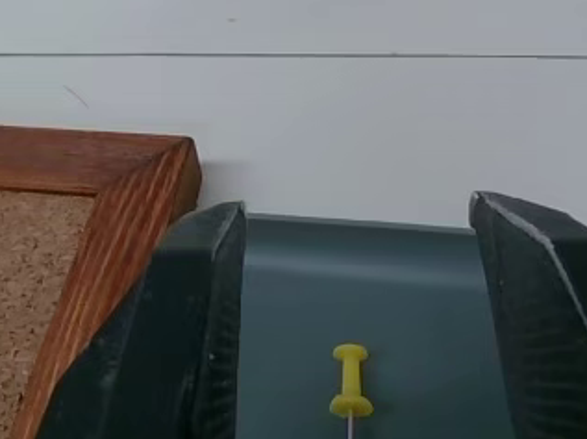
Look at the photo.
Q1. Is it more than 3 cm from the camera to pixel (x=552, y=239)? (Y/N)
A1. Y

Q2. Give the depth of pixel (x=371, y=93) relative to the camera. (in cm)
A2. 20.9 cm

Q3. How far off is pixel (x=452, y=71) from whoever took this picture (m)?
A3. 0.213 m

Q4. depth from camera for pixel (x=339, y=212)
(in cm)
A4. 18.3 cm

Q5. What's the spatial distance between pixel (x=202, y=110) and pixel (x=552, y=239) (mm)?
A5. 145 mm

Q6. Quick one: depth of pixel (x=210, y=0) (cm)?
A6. 23.8 cm

